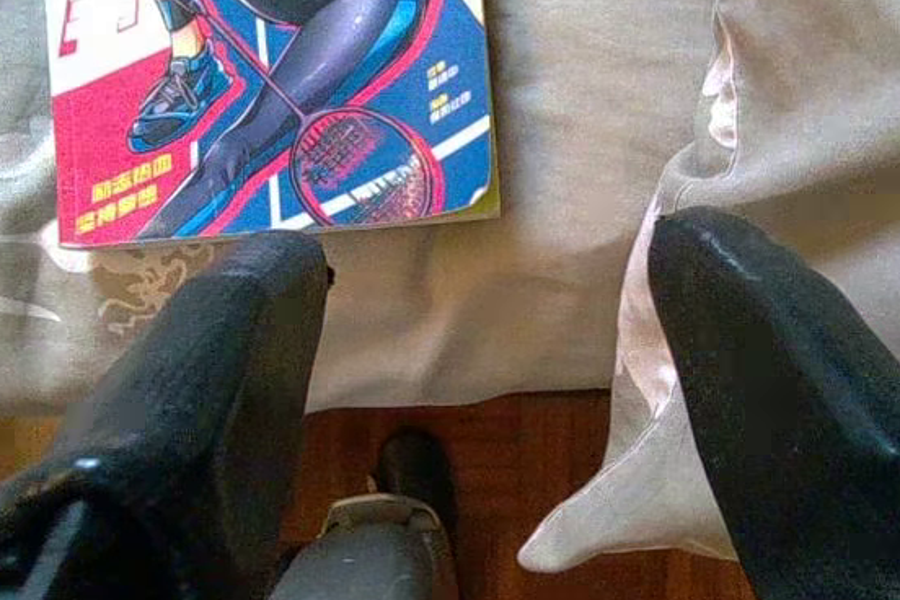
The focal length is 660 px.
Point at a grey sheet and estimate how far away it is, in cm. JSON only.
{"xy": [582, 118], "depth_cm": 22.7}
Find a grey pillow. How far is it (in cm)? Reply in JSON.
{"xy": [843, 72], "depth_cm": 14.8}
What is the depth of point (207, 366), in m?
0.062
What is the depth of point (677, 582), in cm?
75.9
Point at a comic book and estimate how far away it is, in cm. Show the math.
Position in the image: (271, 62)
Opposite edges: (51, 78), (487, 49)
Size in pixels = sqrt((487 - 51)**2 + (78 - 49)**2) = 437 px
True size ~ 15.4 cm
Distance from the camera = focal length * true size / size in pixels = 660 * 15.4 / 437 = 23.3 cm
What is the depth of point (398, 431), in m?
0.741
